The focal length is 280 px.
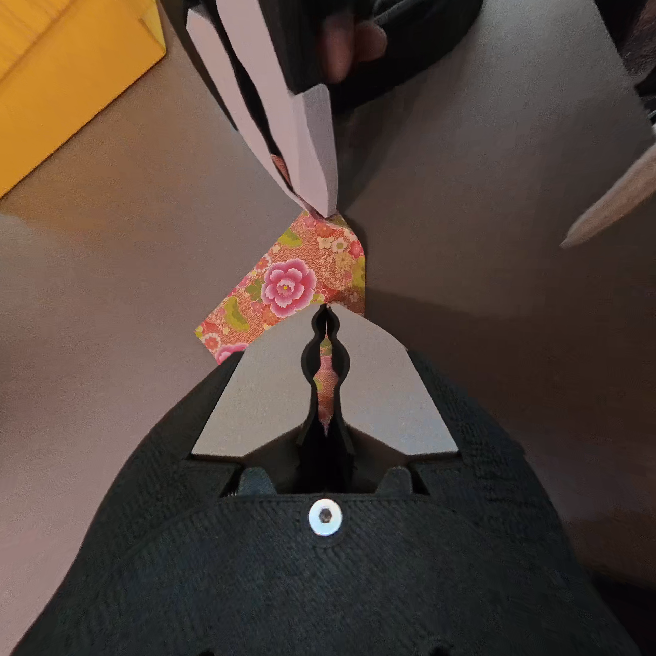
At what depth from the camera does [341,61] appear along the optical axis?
10.1 cm

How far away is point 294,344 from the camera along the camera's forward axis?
98 millimetres

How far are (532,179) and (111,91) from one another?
32.5 centimetres

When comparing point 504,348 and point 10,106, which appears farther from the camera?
point 10,106

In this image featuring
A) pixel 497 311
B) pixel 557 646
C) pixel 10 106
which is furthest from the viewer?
pixel 10 106

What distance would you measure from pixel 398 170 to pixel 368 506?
0.152m

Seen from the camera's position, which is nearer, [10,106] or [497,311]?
[497,311]

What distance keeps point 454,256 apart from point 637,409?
8.8 cm

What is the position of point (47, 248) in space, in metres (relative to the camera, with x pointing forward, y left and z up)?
(0.252, 0.258, 0.073)

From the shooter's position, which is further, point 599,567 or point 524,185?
point 524,185

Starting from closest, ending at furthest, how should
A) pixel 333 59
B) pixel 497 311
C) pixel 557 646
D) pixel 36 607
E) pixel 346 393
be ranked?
pixel 557 646
pixel 346 393
pixel 333 59
pixel 497 311
pixel 36 607

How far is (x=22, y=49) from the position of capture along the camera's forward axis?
0.193 m

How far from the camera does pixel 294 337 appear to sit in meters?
0.101

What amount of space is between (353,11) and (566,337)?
146 millimetres

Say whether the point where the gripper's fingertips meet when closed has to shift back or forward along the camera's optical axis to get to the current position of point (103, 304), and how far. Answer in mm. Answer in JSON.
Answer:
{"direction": "forward", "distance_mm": 72}

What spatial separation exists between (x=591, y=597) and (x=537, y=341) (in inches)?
3.61

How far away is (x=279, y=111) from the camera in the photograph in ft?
0.347

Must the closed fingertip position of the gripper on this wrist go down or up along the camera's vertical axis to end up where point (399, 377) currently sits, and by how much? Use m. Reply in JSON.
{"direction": "down", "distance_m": 0.025}

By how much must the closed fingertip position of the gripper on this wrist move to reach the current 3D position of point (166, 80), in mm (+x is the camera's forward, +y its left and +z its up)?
(78, 129, 189)

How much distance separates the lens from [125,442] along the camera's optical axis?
0.621 ft

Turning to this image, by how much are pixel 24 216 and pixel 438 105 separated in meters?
0.383

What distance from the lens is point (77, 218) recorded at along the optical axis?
0.242 meters

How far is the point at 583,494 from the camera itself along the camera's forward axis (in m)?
0.103

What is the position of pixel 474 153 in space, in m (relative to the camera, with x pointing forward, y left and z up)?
(0.132, -0.070, 0.083)

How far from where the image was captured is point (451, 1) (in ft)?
0.423

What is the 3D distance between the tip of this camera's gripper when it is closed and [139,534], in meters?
0.110

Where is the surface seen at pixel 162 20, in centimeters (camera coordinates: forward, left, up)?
(23.3, 14.0, 26.0)
